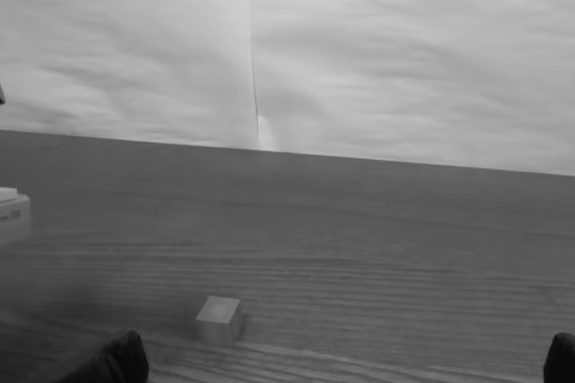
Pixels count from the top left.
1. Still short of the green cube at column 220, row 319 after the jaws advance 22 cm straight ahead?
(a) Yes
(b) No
(b) No
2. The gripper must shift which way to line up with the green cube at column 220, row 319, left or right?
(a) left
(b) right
(a) left
